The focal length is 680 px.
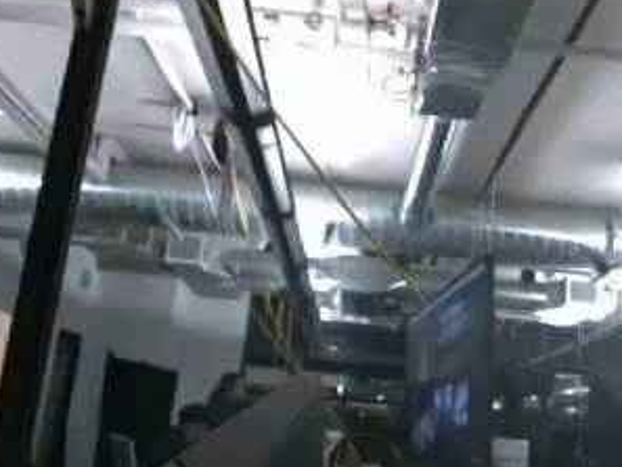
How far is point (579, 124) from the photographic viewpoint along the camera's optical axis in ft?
12.485

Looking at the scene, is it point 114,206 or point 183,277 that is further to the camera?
point 183,277

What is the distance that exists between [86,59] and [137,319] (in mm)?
4499

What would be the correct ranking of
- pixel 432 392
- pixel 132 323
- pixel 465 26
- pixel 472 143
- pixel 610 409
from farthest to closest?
1. pixel 132 323
2. pixel 472 143
3. pixel 465 26
4. pixel 432 392
5. pixel 610 409

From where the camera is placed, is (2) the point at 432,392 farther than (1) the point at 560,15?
No

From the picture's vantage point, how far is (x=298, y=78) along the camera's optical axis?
139.06 inches

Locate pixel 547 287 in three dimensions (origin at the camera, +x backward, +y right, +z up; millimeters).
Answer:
(-5140, 1865, -426)

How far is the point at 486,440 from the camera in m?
1.010

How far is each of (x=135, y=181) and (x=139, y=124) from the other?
1.636ft

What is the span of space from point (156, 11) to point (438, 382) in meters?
2.208

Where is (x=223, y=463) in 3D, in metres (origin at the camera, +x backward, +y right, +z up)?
(-0.072, -0.009, -0.025)

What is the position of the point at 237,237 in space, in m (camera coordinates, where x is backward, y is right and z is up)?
(-5.112, -0.522, -0.040)

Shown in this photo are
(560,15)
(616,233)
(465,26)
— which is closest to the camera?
(465,26)

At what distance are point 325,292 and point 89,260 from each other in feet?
5.849

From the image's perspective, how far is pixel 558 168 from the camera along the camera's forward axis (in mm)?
4292

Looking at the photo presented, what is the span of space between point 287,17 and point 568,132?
1.826 m

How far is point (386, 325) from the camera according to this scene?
16.984 feet

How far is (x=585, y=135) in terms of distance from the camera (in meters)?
3.887

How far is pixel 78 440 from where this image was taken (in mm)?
4832

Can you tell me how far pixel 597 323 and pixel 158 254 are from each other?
344.8 centimetres

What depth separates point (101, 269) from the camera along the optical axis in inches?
208.41

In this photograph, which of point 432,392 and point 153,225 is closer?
point 432,392

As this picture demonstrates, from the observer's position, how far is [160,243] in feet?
17.411
